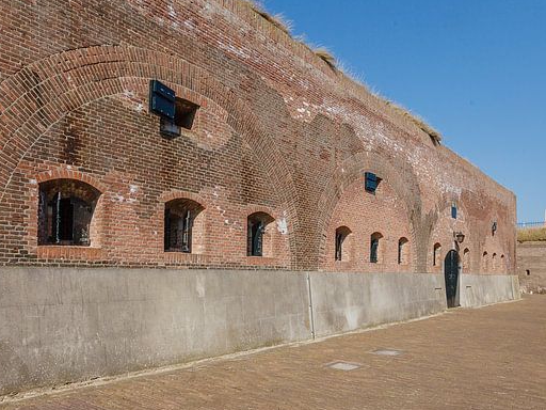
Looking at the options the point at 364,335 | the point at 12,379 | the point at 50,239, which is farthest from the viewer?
the point at 364,335

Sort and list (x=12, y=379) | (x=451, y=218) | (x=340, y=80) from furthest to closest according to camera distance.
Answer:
(x=451, y=218)
(x=340, y=80)
(x=12, y=379)

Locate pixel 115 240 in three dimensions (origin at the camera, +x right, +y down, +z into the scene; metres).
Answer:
(-2.52, 0.58, 7.84)

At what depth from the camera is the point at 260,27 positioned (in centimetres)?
1186

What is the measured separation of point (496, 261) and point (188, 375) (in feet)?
85.8

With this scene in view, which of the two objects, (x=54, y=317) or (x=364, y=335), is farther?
(x=364, y=335)

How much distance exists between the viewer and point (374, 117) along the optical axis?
16676 mm

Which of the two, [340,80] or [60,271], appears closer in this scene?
[60,271]

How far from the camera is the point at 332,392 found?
22.0ft

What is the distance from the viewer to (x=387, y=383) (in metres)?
7.24

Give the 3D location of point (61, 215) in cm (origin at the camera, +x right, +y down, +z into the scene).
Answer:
(-322, 16, 746)

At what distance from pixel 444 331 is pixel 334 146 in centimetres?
613

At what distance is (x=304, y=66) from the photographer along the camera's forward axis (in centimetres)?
1336

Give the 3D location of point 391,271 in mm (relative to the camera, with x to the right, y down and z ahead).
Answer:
(4076, 2295, 16782)

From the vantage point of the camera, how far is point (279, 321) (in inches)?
432

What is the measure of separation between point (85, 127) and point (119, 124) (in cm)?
65

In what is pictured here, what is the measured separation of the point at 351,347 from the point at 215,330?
3.20 metres

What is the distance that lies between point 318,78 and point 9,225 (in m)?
9.54

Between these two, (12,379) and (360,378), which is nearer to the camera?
(12,379)

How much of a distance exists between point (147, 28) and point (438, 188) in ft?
51.2

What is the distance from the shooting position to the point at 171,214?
30.2 ft

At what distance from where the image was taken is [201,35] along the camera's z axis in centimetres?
995

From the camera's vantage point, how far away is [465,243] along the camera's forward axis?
24.0 metres
